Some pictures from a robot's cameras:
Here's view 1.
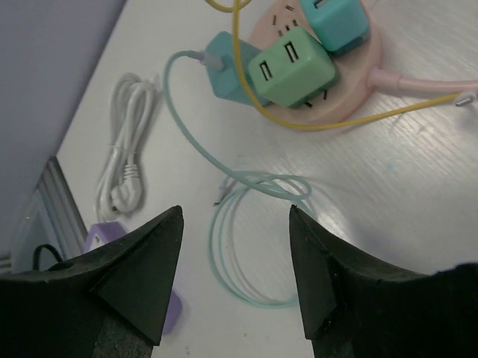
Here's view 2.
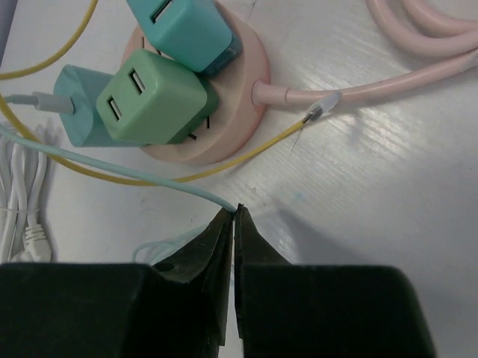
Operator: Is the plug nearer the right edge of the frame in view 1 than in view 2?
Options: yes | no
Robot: yes
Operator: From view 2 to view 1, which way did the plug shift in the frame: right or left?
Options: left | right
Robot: right
